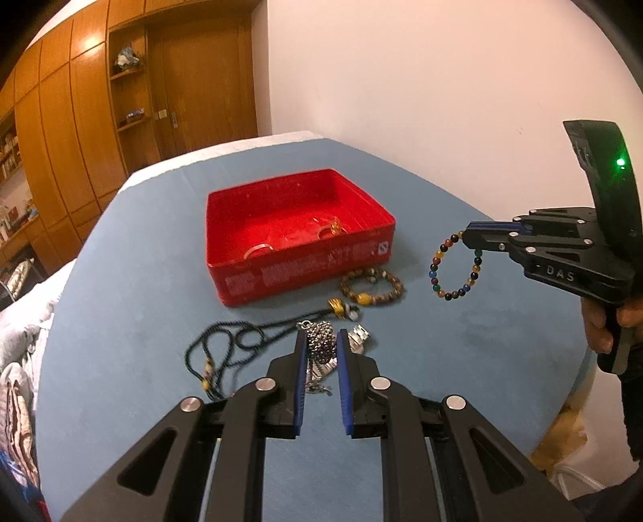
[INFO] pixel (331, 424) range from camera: 7.5in
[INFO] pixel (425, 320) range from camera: 10.8in
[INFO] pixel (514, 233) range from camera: 5.5in
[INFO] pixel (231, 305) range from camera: 11.6in
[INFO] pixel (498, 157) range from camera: 17.5in
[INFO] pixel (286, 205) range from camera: 18.8in
